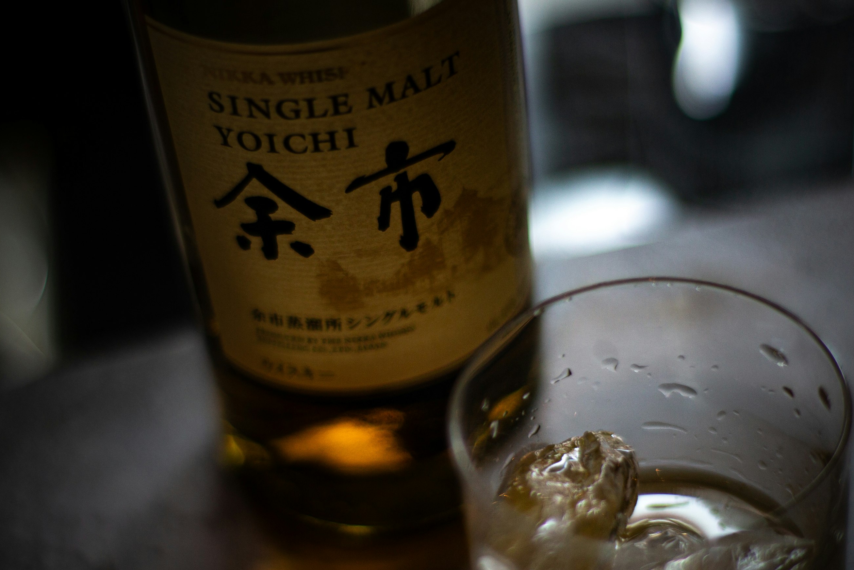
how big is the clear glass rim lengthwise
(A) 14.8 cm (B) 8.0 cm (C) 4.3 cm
B
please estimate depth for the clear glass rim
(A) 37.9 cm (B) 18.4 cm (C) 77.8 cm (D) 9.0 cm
A
